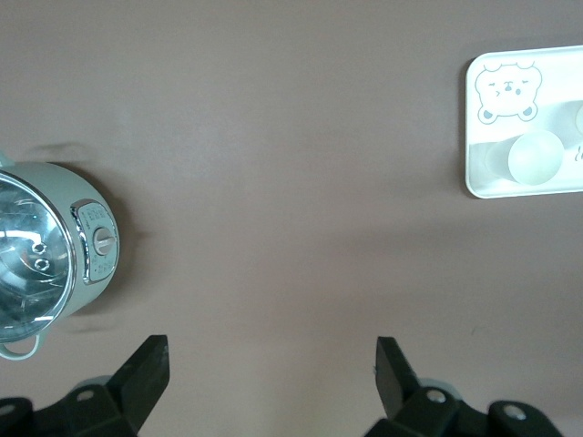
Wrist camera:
**i need the depth for pixel (508, 341)
A rough figure will do. Answer in a sentence.**
I'd say 62 cm.

**Find any cup and give the pixel.**
(536, 157)

**Under 110 cm from the camera, pixel (70, 66)? (yes/no)**
Yes.

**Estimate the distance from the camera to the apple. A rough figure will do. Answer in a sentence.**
The camera can't see the apple from here.

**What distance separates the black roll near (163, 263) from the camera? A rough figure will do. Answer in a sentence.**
I can't tell, because I don't see any black roll.

